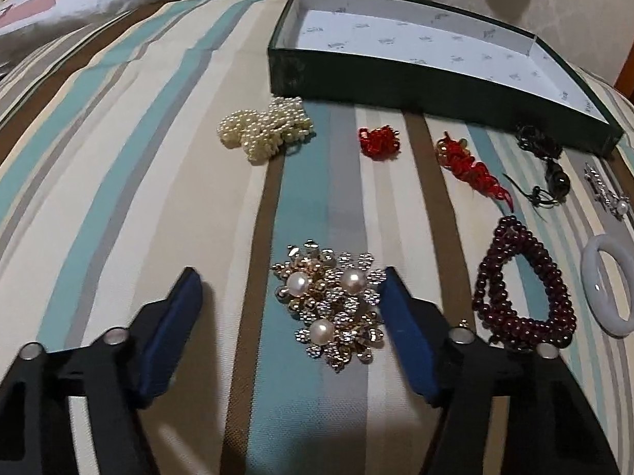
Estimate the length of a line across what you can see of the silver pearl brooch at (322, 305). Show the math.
True size ≈ 3.5 cm
Edge pixels: (285, 305), (375, 306)
Size in pixels = √((375 - 285)² + (306 - 305)²) = 90 px
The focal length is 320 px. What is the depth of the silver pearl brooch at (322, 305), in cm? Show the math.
Distance = focal length · true size / size in pixels = 320 · 3.5 / 90 = 12.4 cm
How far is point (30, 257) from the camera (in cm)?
12.4
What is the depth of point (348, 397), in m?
0.10
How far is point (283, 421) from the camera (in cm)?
9.0
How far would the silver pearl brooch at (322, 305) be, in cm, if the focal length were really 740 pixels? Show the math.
Distance = focal length · true size / size in pixels = 740 · 3.5 / 90 = 28.8 cm
